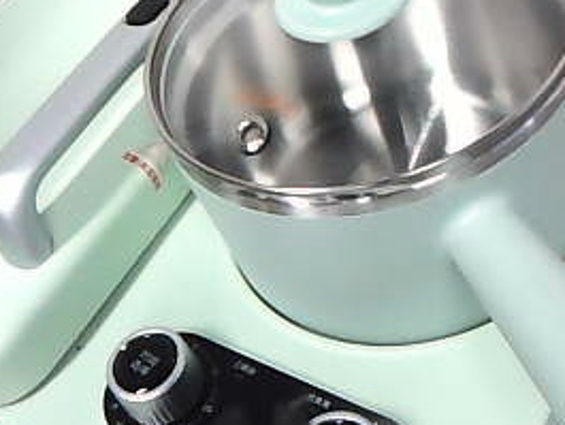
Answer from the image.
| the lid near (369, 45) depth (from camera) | 0.32 m |
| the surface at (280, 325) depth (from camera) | 0.38 m |
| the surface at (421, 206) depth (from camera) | 0.30 m |
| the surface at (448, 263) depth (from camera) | 0.32 m |
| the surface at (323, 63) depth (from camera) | 0.33 m |
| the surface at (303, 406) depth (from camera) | 0.35 m |
